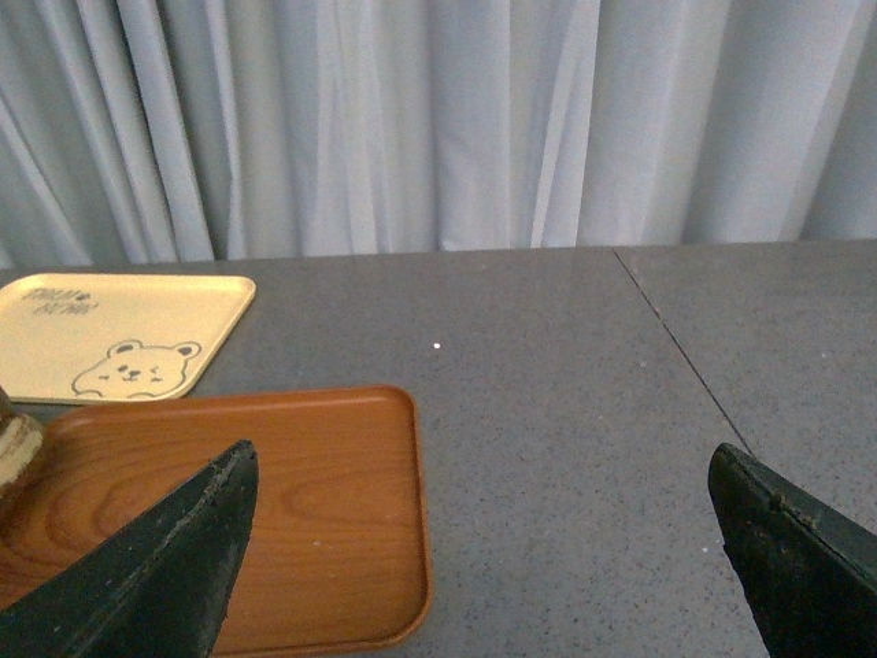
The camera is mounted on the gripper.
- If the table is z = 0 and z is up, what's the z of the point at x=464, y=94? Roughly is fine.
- 8 inches
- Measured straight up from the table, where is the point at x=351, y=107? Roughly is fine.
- 7 inches
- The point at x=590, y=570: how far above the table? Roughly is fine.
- 0 inches
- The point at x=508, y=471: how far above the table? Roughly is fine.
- 0 inches
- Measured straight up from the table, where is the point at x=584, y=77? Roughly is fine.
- 9 inches
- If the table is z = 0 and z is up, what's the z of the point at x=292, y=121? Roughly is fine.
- 7 inches
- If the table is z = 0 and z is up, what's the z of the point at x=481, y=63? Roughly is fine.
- 9 inches
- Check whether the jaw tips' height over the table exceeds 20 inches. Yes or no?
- no
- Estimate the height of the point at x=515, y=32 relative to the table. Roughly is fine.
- 10 inches
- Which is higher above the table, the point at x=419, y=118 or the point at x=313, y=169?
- the point at x=419, y=118
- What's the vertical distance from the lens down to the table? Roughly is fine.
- 12 inches
